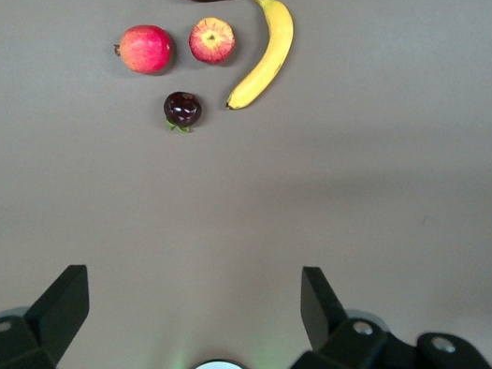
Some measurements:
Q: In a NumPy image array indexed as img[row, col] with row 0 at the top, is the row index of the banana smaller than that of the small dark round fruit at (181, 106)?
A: yes
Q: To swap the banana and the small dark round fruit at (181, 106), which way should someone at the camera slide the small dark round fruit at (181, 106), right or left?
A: right
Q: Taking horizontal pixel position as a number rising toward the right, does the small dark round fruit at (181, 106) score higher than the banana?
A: no
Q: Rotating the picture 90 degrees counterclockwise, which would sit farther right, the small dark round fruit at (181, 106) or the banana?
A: the small dark round fruit
